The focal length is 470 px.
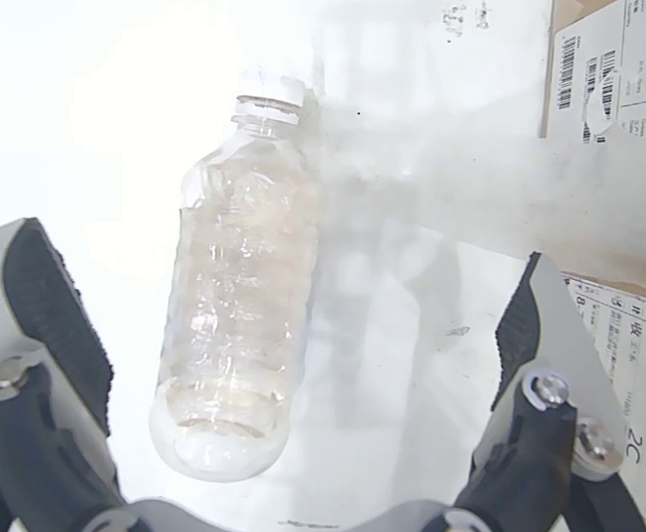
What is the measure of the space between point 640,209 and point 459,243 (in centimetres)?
9.5

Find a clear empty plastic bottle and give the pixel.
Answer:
[237,299]

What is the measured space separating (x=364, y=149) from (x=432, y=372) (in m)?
0.130

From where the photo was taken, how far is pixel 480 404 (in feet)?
0.915

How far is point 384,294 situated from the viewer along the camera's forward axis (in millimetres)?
258

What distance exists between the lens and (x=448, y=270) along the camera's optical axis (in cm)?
25.8

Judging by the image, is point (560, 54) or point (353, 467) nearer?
point (560, 54)

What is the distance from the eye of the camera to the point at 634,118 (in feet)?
0.569

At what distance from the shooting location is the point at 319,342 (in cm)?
26.1

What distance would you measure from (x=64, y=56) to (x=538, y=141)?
0.807 ft

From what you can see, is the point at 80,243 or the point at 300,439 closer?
the point at 80,243

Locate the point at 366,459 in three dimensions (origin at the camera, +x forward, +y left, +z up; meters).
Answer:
(0.281, -0.025, -0.113)

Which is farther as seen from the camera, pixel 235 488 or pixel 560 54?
pixel 235 488

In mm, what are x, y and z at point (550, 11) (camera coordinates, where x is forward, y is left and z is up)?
(231, -116, 129)

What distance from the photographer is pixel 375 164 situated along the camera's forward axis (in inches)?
9.53

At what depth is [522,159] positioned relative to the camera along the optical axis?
0.246 meters

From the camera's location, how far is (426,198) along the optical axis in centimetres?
24.8

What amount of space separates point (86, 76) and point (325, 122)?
12.4cm
